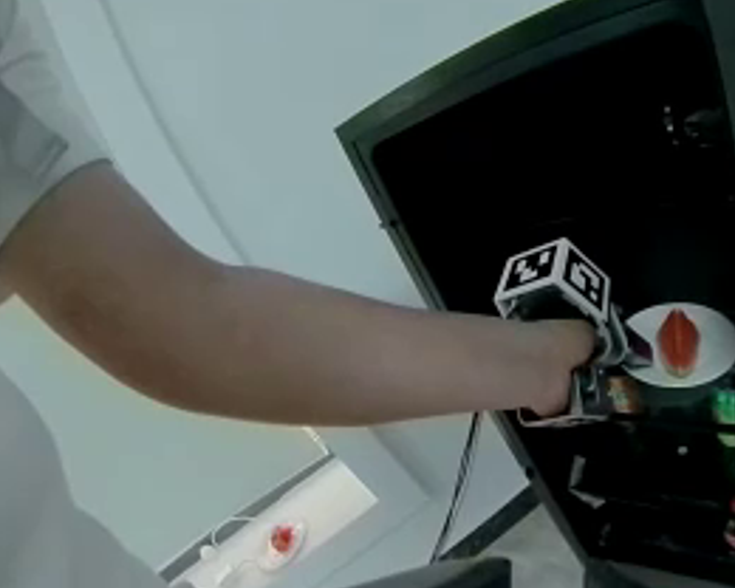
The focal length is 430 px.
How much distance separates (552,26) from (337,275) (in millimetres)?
678

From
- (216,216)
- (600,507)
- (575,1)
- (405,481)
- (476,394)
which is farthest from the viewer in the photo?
(405,481)

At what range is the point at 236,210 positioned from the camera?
837mm

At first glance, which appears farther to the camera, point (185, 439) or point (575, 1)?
point (185, 439)

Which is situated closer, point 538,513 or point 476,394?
point 476,394

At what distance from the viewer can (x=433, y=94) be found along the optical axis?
34.4 cm

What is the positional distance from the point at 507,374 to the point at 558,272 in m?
0.103

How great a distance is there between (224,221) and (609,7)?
73.9 centimetres

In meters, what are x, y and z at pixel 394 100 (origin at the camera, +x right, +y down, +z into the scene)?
(0.015, -0.169, 0.380)

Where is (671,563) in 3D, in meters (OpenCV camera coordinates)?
(0.519, 0.506, 0.548)

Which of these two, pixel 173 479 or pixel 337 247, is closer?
pixel 337 247

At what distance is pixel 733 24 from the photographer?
0.431 ft

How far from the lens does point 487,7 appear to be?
0.819 m

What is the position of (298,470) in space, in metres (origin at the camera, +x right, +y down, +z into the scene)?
(-0.204, 0.456, 1.145)

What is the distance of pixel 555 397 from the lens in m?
0.325

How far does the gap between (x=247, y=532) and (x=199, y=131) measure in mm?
991

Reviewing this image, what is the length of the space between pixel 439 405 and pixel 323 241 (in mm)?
611

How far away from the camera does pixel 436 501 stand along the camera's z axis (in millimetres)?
1015

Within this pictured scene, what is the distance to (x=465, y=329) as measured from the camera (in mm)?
311

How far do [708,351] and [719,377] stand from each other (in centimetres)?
4.0

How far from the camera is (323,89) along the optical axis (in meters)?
0.817

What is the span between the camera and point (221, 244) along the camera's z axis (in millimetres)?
845

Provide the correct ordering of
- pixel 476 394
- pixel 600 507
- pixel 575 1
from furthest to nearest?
pixel 600 507, pixel 476 394, pixel 575 1
